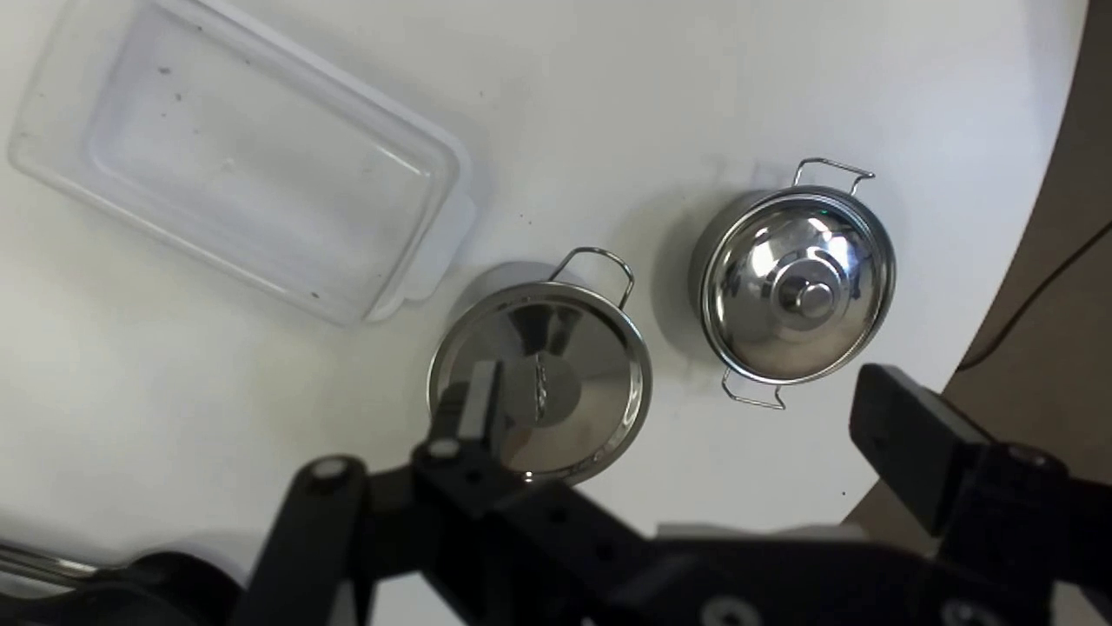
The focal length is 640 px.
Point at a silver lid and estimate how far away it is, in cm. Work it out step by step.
Pixel: (797, 283)
Endpoints: (719, 356), (874, 216)
Size in pixels = sqrt((874 - 719)**2 + (356 - 216)**2) = 209 px
Physical size ~ 10.1 cm
Distance from the camera = focal length * physical size / size in pixels = 640 * 10.1 / 209 = 30.9 cm
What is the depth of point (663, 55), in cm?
32.0
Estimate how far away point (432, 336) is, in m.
0.34
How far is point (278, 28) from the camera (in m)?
0.30
